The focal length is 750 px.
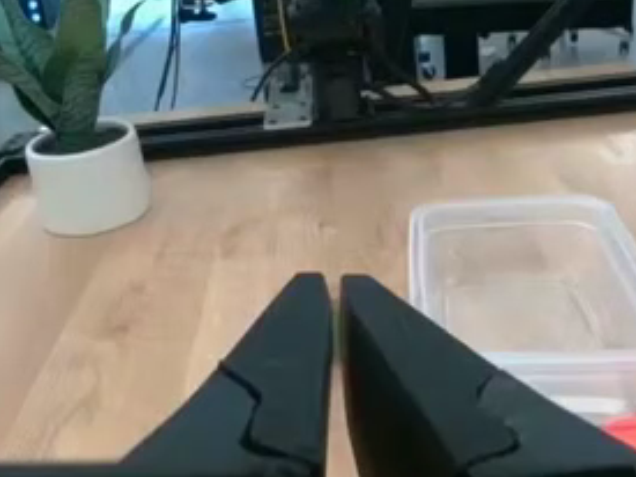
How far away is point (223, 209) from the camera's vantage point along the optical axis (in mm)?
640

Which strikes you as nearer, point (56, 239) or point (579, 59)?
point (56, 239)

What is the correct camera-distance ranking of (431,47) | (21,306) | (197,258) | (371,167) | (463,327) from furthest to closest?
(431,47) → (371,167) → (197,258) → (21,306) → (463,327)

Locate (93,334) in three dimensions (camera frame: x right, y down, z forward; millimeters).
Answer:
(-147, 62, 485)

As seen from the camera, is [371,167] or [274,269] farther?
[371,167]

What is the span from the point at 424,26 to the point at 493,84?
0.37 meters

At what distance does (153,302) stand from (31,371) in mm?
94

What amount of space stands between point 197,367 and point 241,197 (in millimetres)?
240

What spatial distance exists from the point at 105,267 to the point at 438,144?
33.6cm

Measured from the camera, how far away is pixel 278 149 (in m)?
0.75

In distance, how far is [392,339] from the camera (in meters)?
0.09

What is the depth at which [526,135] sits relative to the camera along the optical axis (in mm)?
715

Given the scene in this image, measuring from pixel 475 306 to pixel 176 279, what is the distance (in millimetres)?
210

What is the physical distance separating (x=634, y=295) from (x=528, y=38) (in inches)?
16.13

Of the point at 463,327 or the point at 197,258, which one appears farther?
the point at 197,258

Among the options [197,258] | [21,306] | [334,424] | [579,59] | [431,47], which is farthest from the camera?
[431,47]

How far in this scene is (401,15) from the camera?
1054 millimetres

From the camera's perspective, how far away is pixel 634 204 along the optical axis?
0.57m

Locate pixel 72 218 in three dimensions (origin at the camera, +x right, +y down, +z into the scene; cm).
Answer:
(-20.6, -1.7, 61.6)

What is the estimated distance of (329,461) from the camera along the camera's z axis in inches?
14.47

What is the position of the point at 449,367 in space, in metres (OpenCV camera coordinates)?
(0.013, 0.013, 0.078)

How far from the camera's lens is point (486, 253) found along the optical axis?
517 mm

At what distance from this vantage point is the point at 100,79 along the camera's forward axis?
1.964ft
